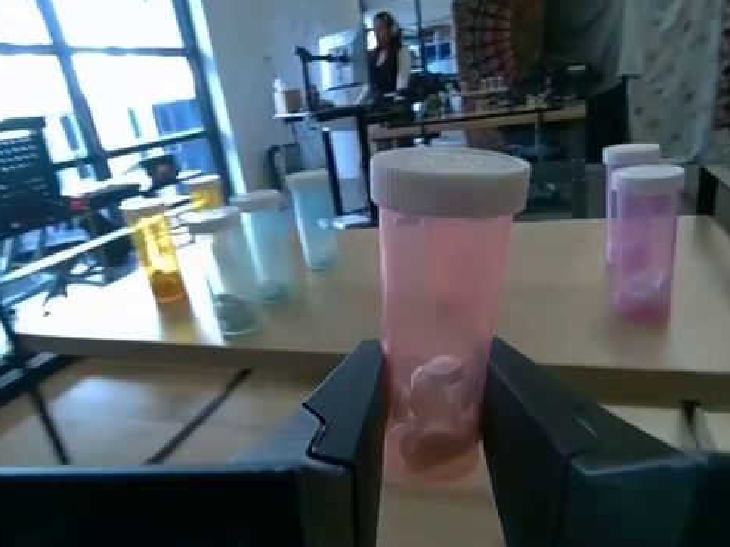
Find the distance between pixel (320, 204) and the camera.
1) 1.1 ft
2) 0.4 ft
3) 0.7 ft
1) 1.1 ft
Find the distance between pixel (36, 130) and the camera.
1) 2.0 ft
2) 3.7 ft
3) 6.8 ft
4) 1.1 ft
3) 6.8 ft
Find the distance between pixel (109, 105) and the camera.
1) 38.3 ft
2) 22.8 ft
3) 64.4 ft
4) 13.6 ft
4) 13.6 ft
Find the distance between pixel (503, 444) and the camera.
0.3 ft
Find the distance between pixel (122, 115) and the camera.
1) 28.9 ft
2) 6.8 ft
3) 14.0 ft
3) 14.0 ft
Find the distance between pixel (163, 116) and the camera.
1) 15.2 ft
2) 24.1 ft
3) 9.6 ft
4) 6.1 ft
1) 15.2 ft
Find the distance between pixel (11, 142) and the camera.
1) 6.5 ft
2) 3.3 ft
1) 6.5 ft
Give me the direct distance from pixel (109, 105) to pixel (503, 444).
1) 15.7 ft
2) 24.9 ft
1) 15.7 ft
